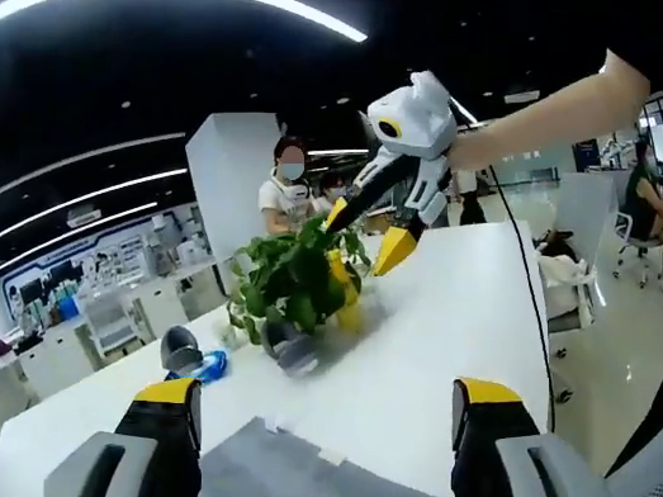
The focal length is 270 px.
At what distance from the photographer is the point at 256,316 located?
0.611m

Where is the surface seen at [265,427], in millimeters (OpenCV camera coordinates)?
(-114, 301, 370)

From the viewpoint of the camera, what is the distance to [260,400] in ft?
1.478

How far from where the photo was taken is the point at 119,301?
76.65 inches

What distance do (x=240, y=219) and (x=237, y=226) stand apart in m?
0.086

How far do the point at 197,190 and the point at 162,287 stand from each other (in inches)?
76.61

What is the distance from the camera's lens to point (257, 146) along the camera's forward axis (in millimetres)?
3468

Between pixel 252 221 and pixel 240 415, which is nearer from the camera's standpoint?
pixel 240 415

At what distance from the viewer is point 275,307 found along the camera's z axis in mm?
578

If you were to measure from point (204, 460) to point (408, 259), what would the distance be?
3.314 feet

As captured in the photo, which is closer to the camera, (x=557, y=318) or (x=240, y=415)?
(x=240, y=415)

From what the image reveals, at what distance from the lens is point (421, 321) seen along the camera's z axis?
593mm

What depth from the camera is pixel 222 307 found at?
1.111 m

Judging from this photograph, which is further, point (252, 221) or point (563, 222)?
point (252, 221)

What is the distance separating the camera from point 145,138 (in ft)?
9.840

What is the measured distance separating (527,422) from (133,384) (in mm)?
887

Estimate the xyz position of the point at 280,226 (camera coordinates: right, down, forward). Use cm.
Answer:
(-29.2, -12.8, 152.3)

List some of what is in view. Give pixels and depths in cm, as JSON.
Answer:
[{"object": "potted green plant", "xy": [296, 288], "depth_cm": 56.7}, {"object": "table", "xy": [448, 320], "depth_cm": 56.1}]
